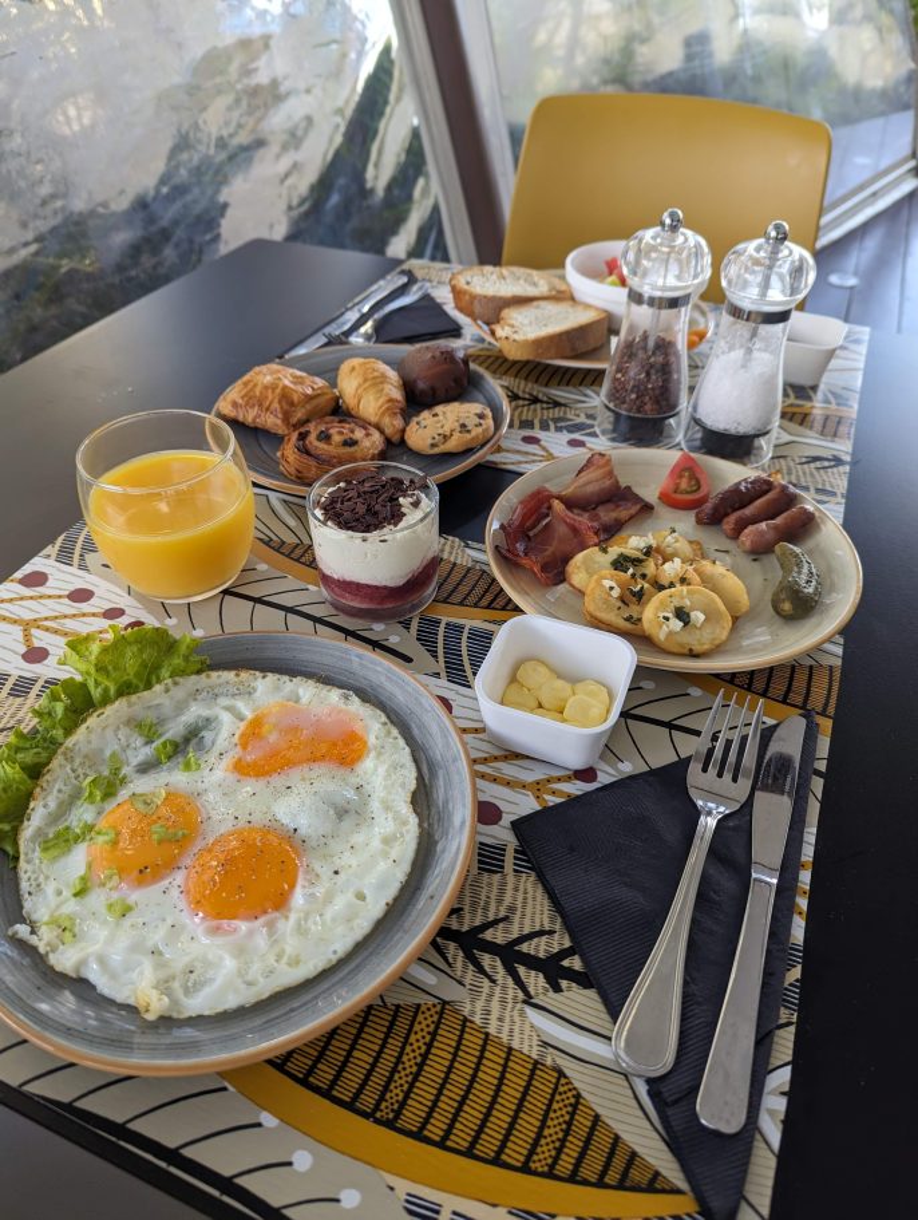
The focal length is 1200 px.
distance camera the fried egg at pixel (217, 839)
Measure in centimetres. Roughly 59.6 cm from the viewpoint.
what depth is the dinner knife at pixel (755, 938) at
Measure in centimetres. I'd estimate 56.5 cm.
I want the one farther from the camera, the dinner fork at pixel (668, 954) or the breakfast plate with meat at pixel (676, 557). It would be the breakfast plate with meat.
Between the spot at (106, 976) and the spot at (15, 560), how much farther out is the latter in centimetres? That's about 26.3 cm.
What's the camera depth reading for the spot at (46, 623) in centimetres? Approximately 75.9 cm.
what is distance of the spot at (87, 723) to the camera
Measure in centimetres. I'd estimate 63.2 cm.
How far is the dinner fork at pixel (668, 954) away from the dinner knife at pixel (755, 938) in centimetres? I'd say 4.3 cm.
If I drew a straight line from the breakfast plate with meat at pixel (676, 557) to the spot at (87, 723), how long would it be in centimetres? About 36.3 cm.
